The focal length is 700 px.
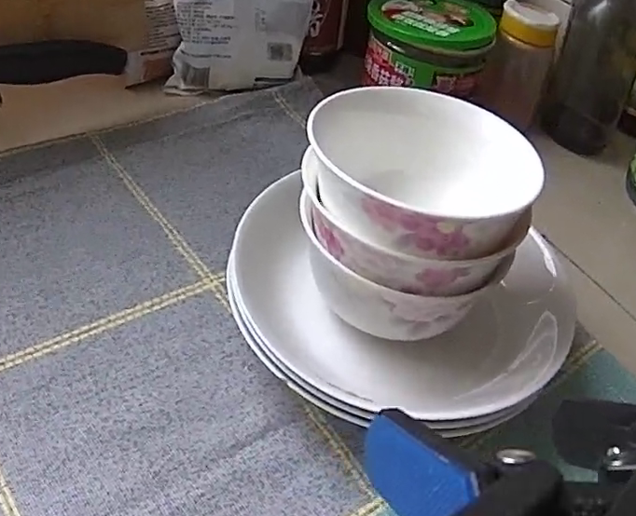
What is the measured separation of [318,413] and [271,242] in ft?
0.306

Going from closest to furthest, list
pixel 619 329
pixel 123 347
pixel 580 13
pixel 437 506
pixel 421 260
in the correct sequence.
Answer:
pixel 437 506 → pixel 421 260 → pixel 123 347 → pixel 619 329 → pixel 580 13

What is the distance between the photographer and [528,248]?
0.385 metres

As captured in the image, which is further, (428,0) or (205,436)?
(428,0)

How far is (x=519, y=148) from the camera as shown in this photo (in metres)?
0.317

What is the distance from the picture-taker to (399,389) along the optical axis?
322 millimetres

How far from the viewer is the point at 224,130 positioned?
0.488 meters

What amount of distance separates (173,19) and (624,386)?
1.330 ft

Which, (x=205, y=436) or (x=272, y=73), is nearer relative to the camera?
(x=205, y=436)

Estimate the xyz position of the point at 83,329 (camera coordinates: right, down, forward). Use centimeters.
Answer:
(-11.9, 3.7, 34.1)

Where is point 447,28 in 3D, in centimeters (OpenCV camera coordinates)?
(10.1, -16.6, 49.1)

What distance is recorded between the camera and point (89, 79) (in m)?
0.521

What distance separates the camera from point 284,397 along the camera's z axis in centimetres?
33.4

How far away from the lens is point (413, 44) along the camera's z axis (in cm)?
48.1

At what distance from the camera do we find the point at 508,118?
55.0 cm

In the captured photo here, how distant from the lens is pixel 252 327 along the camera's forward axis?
30.8 cm

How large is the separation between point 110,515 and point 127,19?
1.093ft

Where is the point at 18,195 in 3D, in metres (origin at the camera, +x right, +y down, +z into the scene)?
(-0.187, -0.040, 0.407)

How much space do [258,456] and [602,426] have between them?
183mm

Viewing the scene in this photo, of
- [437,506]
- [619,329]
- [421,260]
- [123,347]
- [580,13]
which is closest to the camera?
[437,506]

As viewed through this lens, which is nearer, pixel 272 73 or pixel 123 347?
pixel 123 347

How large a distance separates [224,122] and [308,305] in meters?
0.194
